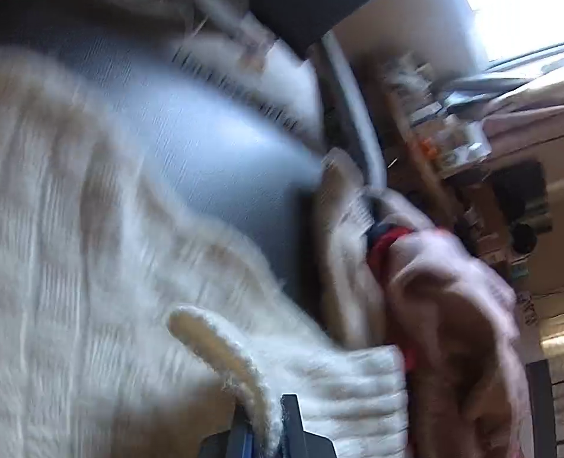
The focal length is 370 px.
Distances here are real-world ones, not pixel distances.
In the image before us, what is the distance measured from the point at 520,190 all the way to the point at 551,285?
88.2cm

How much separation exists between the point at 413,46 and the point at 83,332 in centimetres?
132.5

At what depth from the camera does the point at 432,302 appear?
0.318 m

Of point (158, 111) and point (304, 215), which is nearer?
point (158, 111)

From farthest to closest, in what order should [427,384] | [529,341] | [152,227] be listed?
[529,341]
[427,384]
[152,227]

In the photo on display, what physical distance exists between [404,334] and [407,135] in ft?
2.898

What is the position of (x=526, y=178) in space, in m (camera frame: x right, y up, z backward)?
(1.433, 0.379, -1.824)

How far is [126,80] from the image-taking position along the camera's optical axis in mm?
219

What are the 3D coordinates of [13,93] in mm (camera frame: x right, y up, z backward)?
(-114, 68, -123)

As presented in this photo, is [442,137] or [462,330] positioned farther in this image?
[442,137]

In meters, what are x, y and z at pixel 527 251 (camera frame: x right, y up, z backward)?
(1.579, -0.056, -1.996)

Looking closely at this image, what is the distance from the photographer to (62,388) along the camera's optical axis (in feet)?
0.342

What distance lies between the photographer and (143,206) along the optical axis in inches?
6.76

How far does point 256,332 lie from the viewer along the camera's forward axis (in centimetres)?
20.9

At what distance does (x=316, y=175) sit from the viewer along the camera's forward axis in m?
0.391

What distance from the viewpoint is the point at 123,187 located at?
159mm

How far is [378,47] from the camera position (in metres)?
1.114

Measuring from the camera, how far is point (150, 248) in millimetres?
165

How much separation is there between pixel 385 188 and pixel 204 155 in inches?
18.94

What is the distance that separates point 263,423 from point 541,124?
5.379 feet

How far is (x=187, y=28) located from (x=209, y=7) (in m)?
0.084

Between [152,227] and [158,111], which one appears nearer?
[152,227]

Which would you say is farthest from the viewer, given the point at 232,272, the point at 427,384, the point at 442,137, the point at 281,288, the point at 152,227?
the point at 442,137
